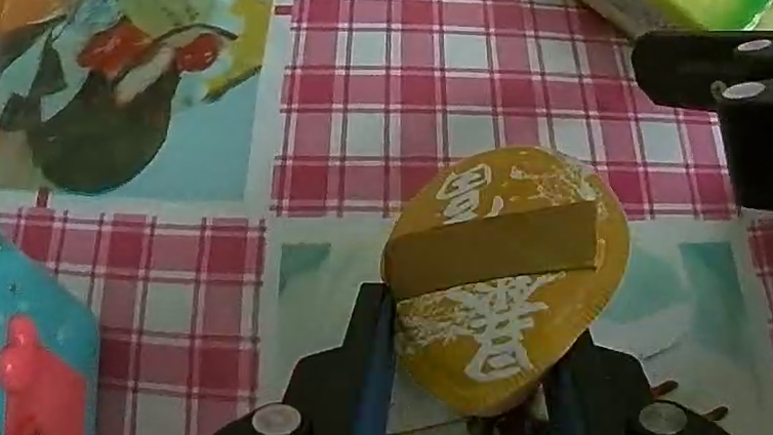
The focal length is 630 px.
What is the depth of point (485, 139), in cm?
15.7
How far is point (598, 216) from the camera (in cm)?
10.3
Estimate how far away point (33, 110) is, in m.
0.143
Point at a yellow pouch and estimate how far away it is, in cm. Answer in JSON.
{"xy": [511, 287], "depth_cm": 10.1}
